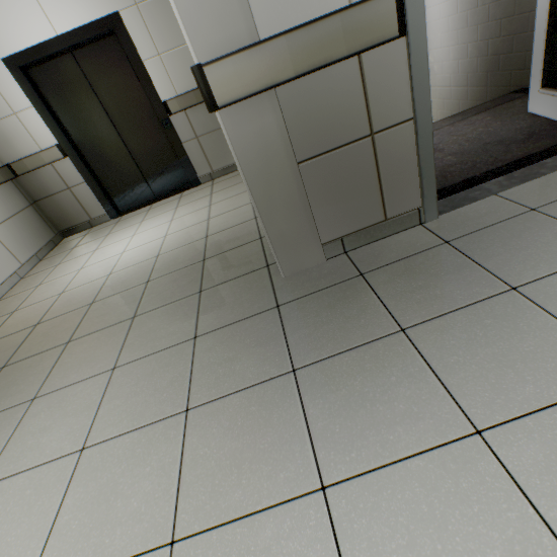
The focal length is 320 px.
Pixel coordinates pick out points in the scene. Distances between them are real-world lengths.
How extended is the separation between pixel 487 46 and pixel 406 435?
193 inches

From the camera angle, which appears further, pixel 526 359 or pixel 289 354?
pixel 289 354

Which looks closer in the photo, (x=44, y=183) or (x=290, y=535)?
(x=290, y=535)

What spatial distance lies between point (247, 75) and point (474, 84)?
170 inches

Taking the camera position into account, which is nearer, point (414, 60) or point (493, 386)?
point (493, 386)

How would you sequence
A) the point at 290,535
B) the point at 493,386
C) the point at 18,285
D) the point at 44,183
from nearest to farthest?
the point at 290,535 → the point at 493,386 → the point at 18,285 → the point at 44,183

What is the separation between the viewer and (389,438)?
3.31ft

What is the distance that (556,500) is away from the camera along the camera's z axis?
74 centimetres

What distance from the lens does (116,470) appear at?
1280 millimetres

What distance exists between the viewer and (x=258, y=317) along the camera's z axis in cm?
180

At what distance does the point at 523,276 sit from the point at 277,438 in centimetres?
124

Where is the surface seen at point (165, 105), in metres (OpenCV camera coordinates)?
(-1.50, -2.30, 4.55)

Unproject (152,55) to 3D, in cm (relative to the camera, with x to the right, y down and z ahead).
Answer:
(-157, -279, 432)

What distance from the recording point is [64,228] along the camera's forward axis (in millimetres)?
5182

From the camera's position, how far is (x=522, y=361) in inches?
41.9

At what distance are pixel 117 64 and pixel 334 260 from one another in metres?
4.29

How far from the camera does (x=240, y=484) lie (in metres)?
1.06

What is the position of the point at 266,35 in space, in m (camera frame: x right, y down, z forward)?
(-0.05, -1.05, 1.48)

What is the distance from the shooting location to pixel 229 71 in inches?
58.3

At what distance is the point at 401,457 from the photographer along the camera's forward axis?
0.95m

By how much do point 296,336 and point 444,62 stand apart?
5.28 metres

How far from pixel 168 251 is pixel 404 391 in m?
2.61

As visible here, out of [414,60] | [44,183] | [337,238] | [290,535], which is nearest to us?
[290,535]
